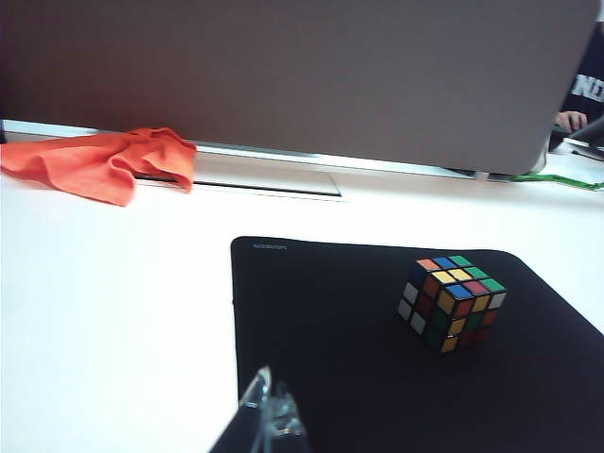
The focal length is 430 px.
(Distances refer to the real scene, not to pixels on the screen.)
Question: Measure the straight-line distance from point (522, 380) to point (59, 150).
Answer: 53.9 centimeters

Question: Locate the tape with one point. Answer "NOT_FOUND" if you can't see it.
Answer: NOT_FOUND

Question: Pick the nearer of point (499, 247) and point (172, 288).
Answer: Point (172, 288)

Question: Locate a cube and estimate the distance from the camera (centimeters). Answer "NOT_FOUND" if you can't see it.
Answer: (452, 302), 33.7 centimeters

